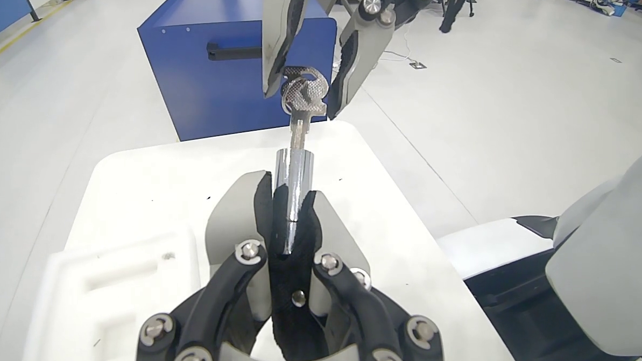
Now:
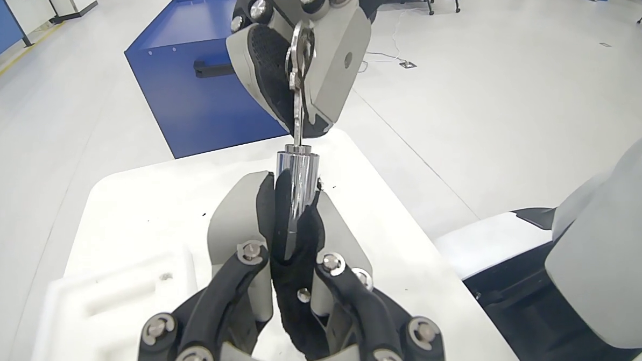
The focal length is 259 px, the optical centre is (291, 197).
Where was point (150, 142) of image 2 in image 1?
[154, 126]
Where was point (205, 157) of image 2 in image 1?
[211, 142]
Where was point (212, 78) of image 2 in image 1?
[225, 62]
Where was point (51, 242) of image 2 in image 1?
[49, 219]
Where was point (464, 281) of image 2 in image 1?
[465, 281]
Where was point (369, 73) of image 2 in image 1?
[378, 72]
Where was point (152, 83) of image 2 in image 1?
[163, 62]
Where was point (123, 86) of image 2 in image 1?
[129, 68]
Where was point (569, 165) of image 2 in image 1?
[571, 177]
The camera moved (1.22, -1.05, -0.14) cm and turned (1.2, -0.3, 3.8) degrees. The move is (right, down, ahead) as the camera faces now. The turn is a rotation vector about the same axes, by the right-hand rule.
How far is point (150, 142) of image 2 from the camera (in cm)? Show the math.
Match in image 1: (154, 126)
Lens distortion: small
With the camera's turn undone = (154, 126) rotated by (-1.2, 0.3, -3.8) degrees = (152, 141)
Shift in x = 152 - 150 = 2 px, too small to triangulate
Depth by eye ≈ 169.9 cm
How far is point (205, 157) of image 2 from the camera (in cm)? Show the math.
Match in image 1: (211, 142)
Lens distortion: small
With the camera's turn undone = (211, 142) rotated by (-1.2, 0.3, -3.8) degrees = (210, 153)
Shift in x = 210 - 205 = 5 px, too small to triangulate
Depth by eye ≈ 60.6 cm
